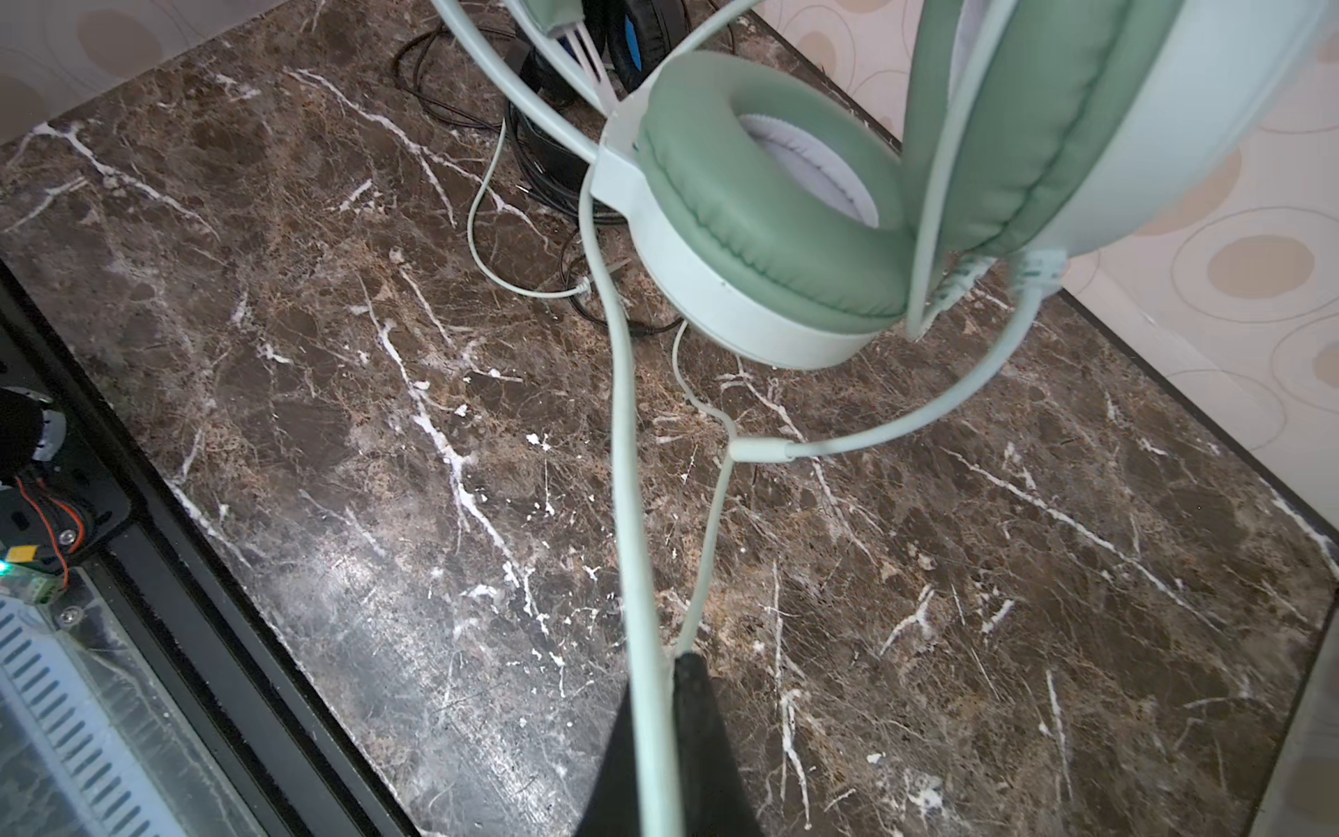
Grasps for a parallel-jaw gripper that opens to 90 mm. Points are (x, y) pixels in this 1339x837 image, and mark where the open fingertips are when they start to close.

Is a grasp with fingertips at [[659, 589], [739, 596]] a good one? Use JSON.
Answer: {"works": true}

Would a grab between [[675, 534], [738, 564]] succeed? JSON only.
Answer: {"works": true}

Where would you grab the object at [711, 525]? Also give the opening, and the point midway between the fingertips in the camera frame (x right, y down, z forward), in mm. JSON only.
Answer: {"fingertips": [[680, 537], [732, 563]], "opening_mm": 46, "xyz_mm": [30, 103, 377]}

